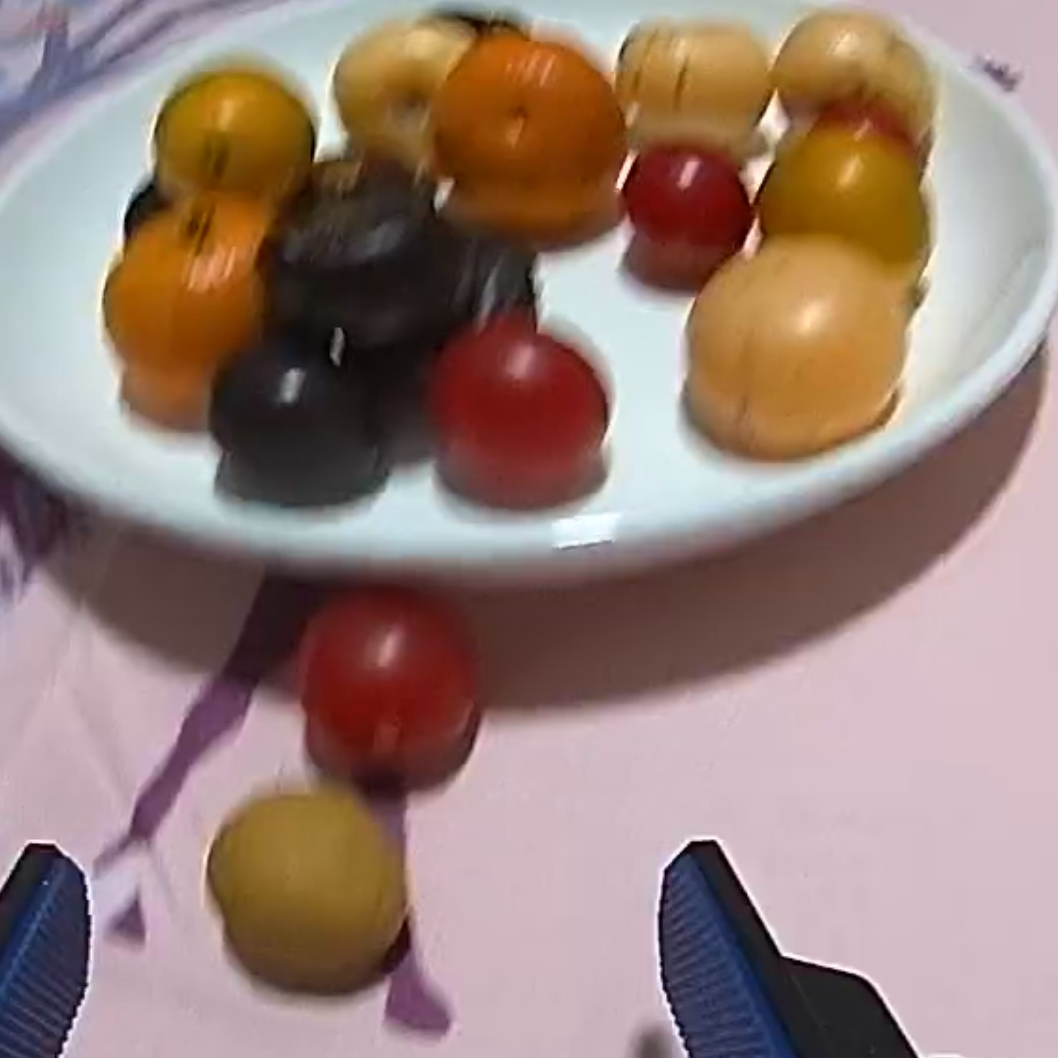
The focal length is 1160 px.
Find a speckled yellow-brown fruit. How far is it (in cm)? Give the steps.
Pixel: (302, 872)
Opposite edges: (222, 914), (404, 869)
Size in pixels = √((404 − 222)² + (914 − 869)²) = 187 px
Physical size ≈ 2.6 cm
Distance = focal length × physical size ÷ size in pixels = 1160 × 2.6 ÷ 187 = 16.1 cm
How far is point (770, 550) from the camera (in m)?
0.202
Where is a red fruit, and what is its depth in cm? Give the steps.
Pixel: (522, 415)
Opposite edges: (433, 423), (608, 398)
Size in pixels = √((608 − 433)² + (423 − 398)²) = 177 px
Physical size ≈ 3.1 cm
Distance = focal length × physical size ÷ size in pixels = 1160 × 3.1 ÷ 177 = 20.3 cm
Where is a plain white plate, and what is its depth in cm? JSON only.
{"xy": [31, 354], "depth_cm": 24.9}
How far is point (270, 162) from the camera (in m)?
0.235
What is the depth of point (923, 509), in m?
0.200
